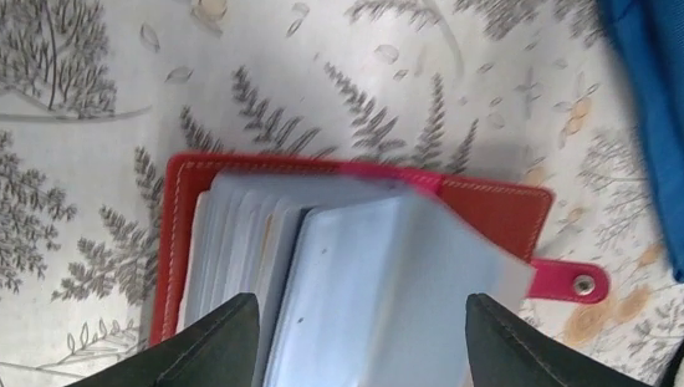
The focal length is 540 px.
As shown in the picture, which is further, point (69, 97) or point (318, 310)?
point (318, 310)

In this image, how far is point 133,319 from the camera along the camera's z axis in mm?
181

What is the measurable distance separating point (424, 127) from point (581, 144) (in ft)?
0.30

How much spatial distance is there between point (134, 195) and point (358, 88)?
0.259 ft

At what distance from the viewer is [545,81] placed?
217mm

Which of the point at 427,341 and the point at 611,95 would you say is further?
the point at 611,95

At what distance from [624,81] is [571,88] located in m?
0.03

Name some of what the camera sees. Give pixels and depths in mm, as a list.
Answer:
- card holder (490, 210): 222 mm

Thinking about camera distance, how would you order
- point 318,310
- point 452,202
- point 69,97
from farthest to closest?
point 452,202
point 318,310
point 69,97

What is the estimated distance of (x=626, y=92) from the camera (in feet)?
0.79

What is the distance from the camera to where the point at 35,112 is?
0.14 metres

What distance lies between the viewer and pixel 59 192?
0.15 m

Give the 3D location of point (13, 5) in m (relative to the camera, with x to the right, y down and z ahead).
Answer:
(-0.078, -0.044, 0.134)

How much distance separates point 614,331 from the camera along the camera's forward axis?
1.096 feet

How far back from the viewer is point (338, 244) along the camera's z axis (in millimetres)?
164

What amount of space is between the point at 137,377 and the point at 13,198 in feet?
0.30

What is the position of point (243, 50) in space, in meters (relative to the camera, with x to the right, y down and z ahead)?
(-0.029, -0.041, 0.161)

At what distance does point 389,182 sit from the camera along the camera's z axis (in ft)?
0.64
